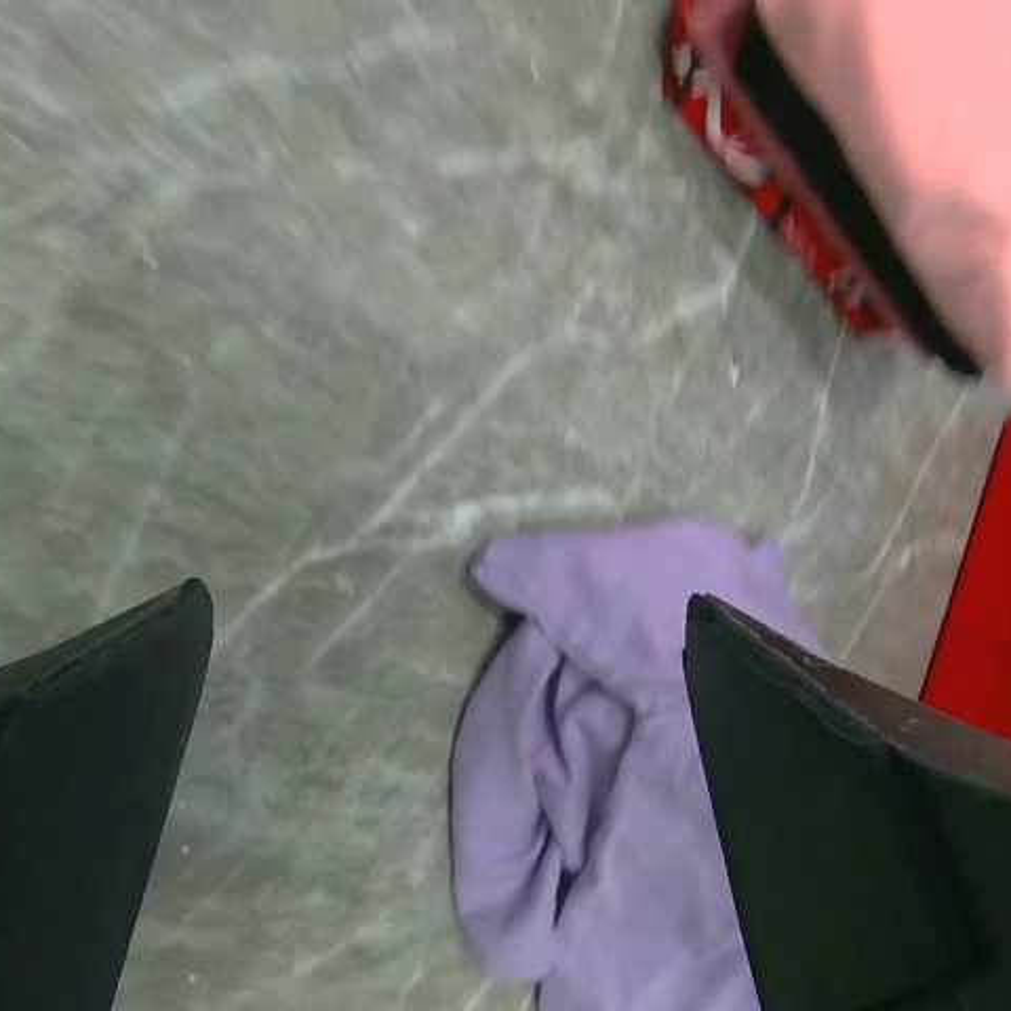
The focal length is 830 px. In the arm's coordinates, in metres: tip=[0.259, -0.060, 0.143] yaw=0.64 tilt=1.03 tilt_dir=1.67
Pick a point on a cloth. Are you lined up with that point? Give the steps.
Cloth: at (590, 879)
Where the gripper would land if it went straight down: (176, 547)
Offset right in the image ≈ 0.147 m
Offset up in the image ≈ -0.137 m
Image right, in the arm's axes = (cos(yaw), sin(yaw)) = (cos(0.64), sin(0.64)) = (0.802, 0.597)
Image up, in the arm's axes = (-sin(yaw), cos(yaw)) = (-0.597, 0.802)
Move = offset right × image right + offset up × image up = 0.147 × (0.802, 0.597) + (-0.137) × (-0.597, 0.802) = (0.200, -0.022) m
Target = tip + move = (0.259, -0.060) + (0.200, -0.022) = (0.459, -0.082) m
Distance to move = √(0.200² + (-0.022)²) = 0.201 m
Lined up (within 0.02 m)? 0.201 ≥ 0.02, so no
